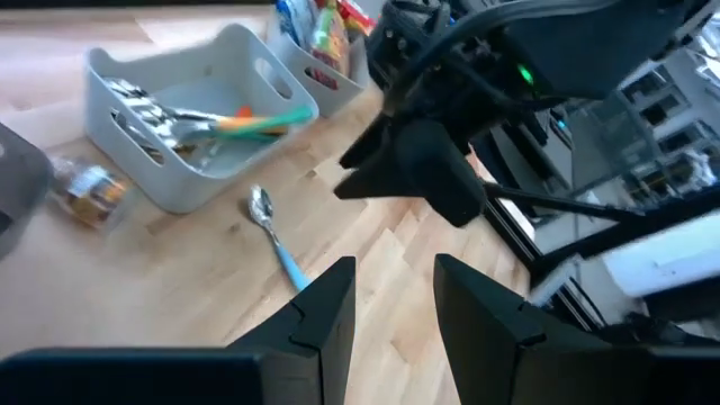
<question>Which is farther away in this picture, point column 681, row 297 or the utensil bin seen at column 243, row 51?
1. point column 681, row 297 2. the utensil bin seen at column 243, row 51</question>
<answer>1</answer>
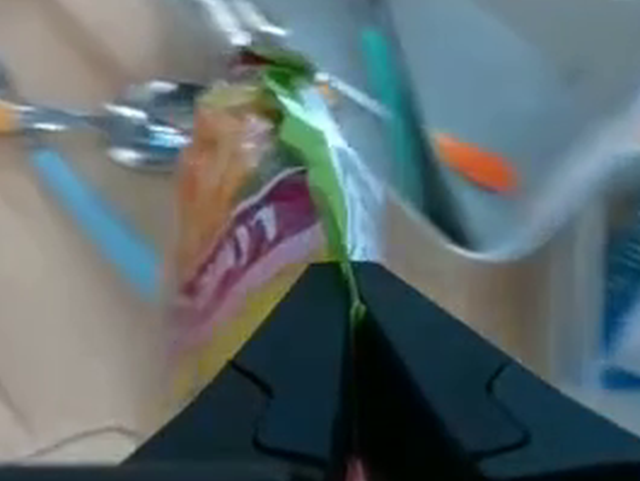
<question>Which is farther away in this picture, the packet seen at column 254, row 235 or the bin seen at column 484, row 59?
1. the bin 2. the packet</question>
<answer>1</answer>
